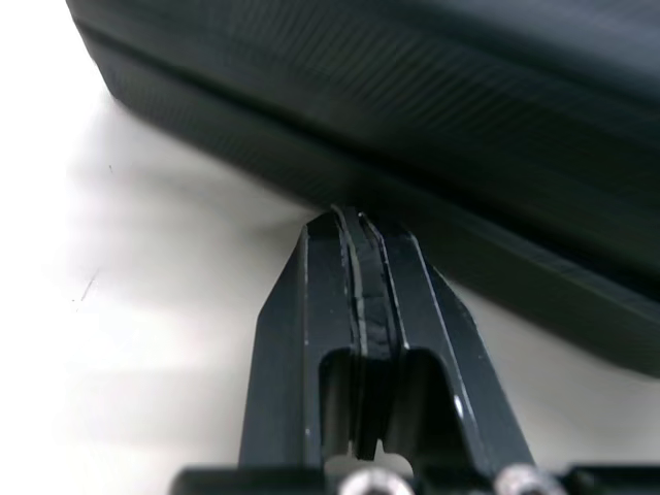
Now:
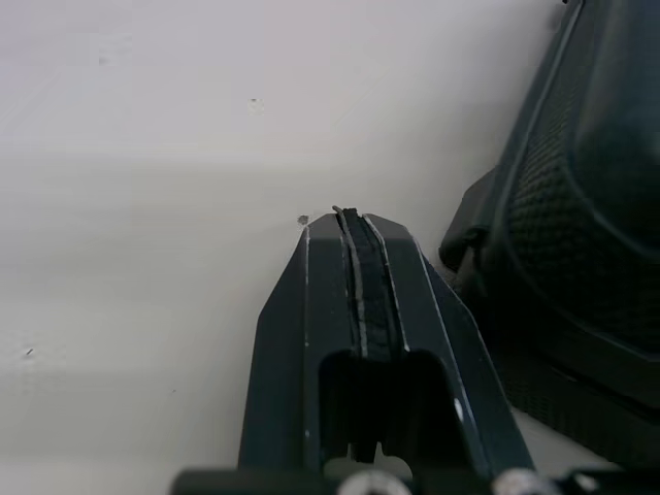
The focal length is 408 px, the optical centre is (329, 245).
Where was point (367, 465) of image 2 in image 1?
on the gripper
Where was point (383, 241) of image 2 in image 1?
on the gripper
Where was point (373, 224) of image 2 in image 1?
on the gripper
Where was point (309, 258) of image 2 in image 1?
on the gripper
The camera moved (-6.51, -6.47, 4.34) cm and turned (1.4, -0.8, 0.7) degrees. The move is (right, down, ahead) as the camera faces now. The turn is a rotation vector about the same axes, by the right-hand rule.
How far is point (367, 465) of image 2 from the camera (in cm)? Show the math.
Same point in image 1: it moves with the camera, so can't triangulate
Estimated depth ≈ 6.5 cm
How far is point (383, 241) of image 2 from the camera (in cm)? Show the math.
Same point in image 1: it moves with the camera, so can't triangulate
Estimated depth ≈ 6.9 cm
